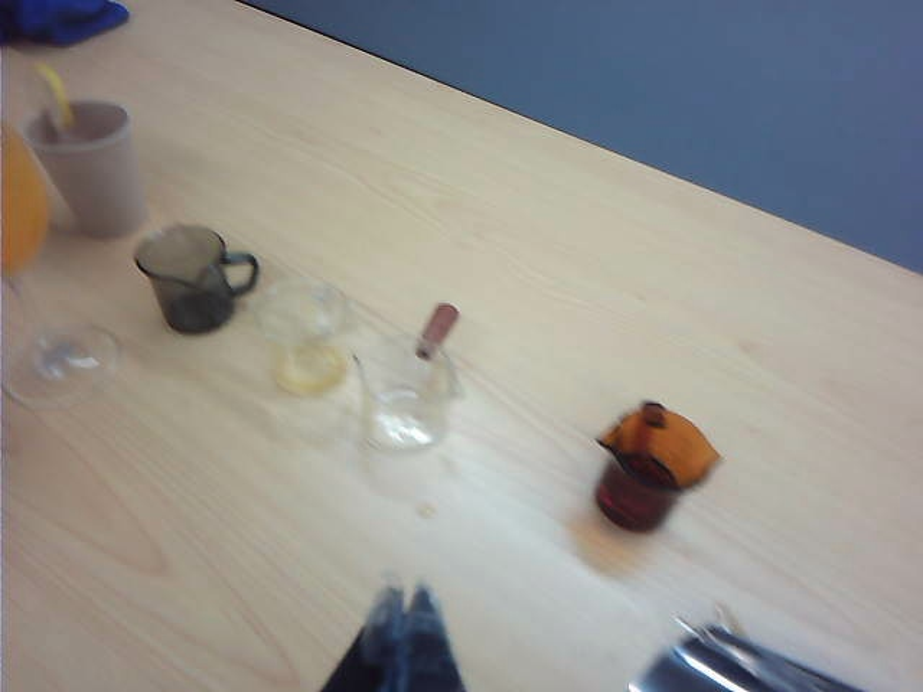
Of the cup at x=183, y=260 and the liquid at x=23, y=188, the one in front from the camera's view is the liquid.
The straight-line distance between the liquid at x=23, y=188 and the cup at x=183, y=260 is 5 inches.
